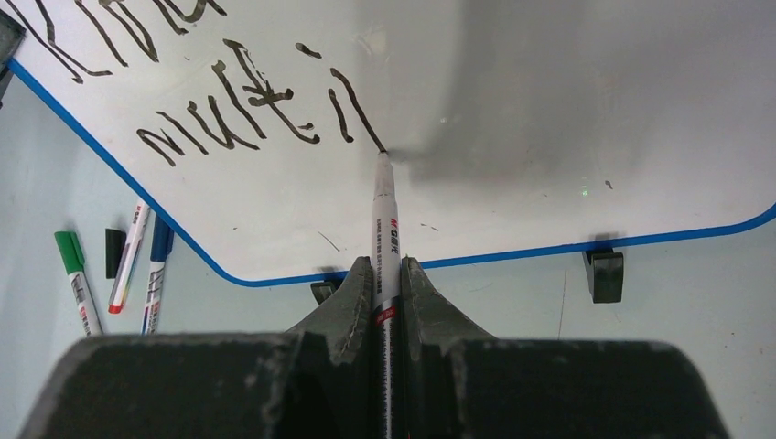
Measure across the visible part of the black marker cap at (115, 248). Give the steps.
True size ≈ 3.8 cm
Endpoints: (115, 230), (115, 276)
Size in the image = 276 − 230 = 46 px
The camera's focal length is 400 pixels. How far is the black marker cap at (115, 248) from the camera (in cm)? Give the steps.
Distance from the camera = focal length × true size / size in the image = 400 × 3.8 / 46 = 33.0 cm
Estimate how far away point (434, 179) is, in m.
0.177
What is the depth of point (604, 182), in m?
0.167
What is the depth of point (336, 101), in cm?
15.5
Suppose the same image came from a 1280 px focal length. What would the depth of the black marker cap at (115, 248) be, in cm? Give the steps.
Distance from the camera = focal length × true size / size in the image = 1280 × 3.8 / 46 = 105.7 cm
